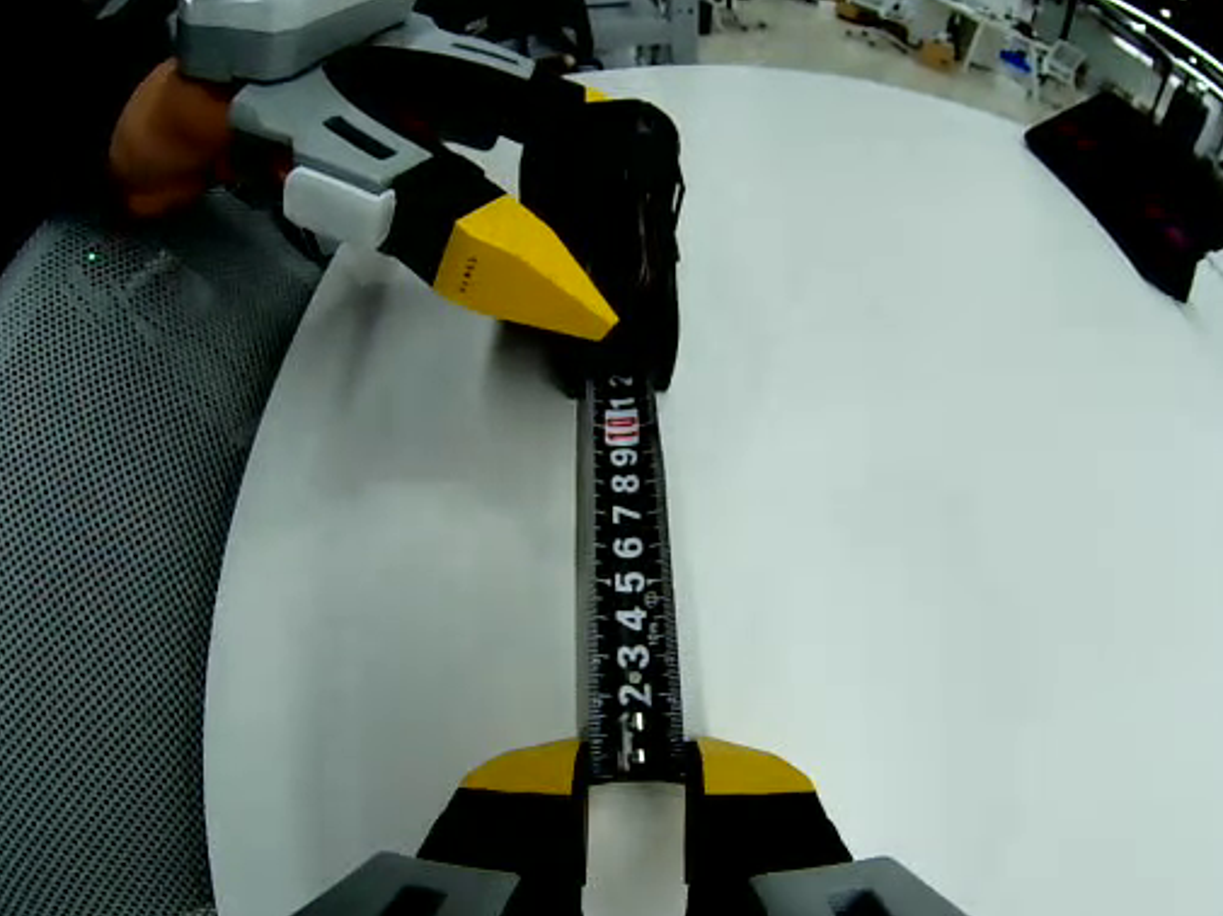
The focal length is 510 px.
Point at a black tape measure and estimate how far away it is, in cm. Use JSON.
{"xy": [635, 730], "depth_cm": 10.8}
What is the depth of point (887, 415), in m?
0.163
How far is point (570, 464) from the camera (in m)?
0.162
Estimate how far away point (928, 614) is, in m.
0.134
